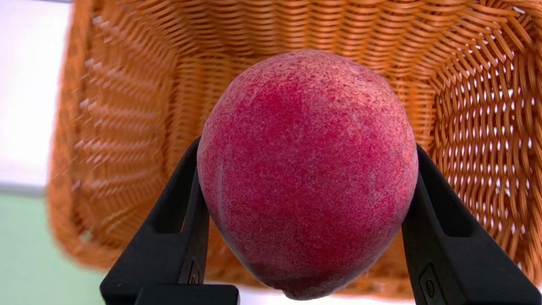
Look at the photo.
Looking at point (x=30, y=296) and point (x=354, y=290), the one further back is point (x=30, y=296).
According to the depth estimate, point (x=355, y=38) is 9 inches from the camera.
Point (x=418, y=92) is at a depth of 10 inches.
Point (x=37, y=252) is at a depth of 10 inches.
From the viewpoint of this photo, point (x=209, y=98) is 10 inches away.
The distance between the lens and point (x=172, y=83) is 10 inches.
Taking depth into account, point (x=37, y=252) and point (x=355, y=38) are 13 inches apart.
